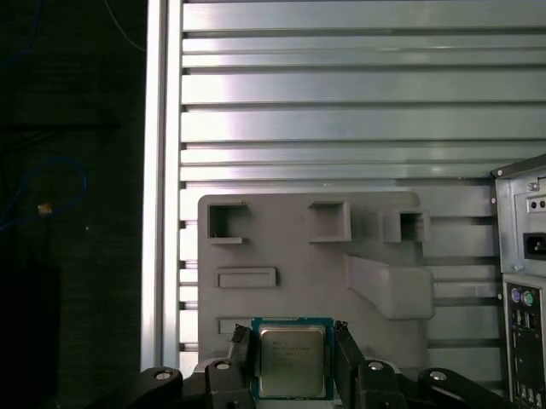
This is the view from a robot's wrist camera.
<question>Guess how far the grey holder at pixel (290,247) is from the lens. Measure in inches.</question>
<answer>roughly 12.9 inches</answer>
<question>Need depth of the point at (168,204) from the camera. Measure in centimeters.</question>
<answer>roughly 33.9 centimeters</answer>
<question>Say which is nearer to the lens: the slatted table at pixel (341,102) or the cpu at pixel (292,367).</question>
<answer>the cpu</answer>
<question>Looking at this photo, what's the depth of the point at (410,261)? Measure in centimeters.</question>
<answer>roughly 32.7 centimeters</answer>
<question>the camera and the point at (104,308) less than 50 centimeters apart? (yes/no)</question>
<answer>no</answer>
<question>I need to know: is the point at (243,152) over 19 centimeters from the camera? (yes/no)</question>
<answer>yes</answer>
